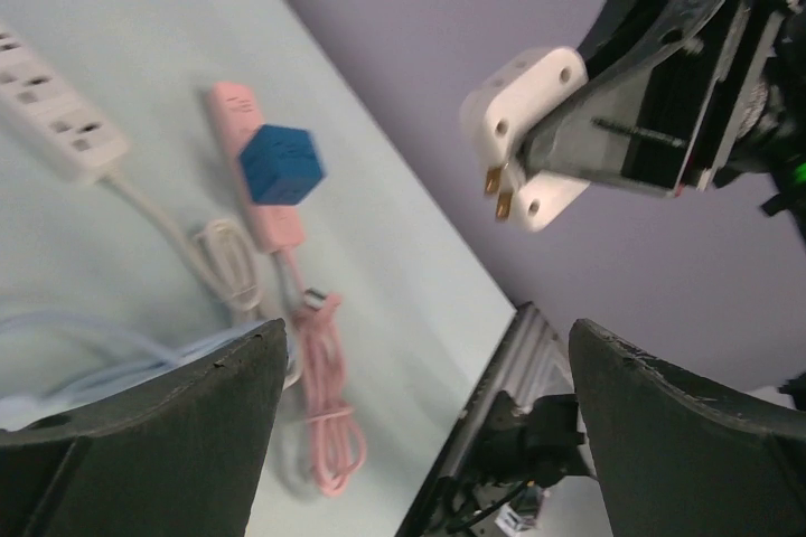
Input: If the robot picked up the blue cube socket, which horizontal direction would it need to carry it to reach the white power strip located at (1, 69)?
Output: left
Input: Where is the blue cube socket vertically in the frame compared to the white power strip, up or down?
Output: down
